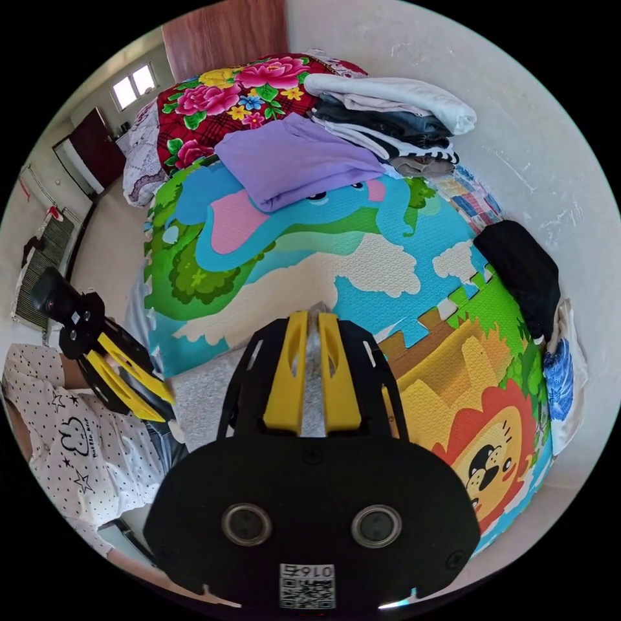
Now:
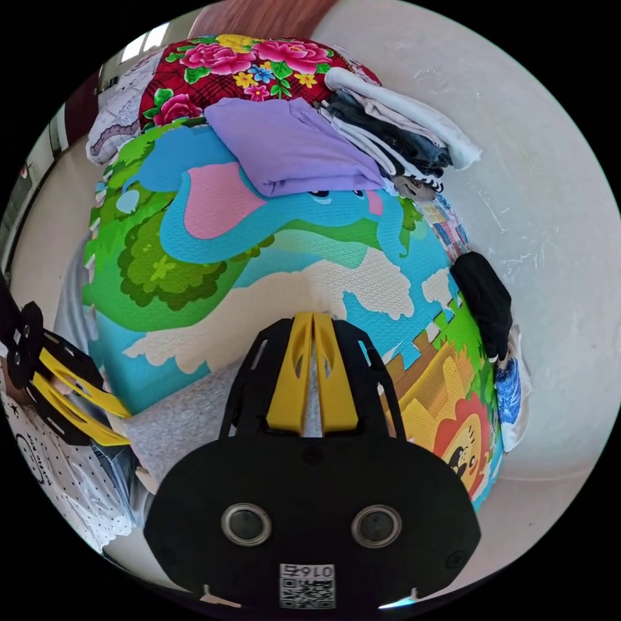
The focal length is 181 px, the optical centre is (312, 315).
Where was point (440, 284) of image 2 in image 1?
[459, 258]
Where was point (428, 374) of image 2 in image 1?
[440, 354]
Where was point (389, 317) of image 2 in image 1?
[386, 295]
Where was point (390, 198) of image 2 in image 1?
[395, 182]
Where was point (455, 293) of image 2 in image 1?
[481, 266]
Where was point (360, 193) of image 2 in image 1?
[359, 185]
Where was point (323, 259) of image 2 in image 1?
[316, 252]
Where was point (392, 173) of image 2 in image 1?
[386, 157]
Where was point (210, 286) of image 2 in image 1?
[229, 285]
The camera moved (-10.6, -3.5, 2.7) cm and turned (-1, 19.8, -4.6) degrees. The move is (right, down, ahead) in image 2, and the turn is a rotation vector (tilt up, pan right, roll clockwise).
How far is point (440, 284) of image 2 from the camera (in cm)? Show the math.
Match in image 1: (459, 258)
Lens distortion: too large to triangulate
Estimated depth ≈ 38.2 cm
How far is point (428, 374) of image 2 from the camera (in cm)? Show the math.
Match in image 1: (440, 354)
Lens distortion: too large to triangulate
Estimated depth ≈ 28.5 cm
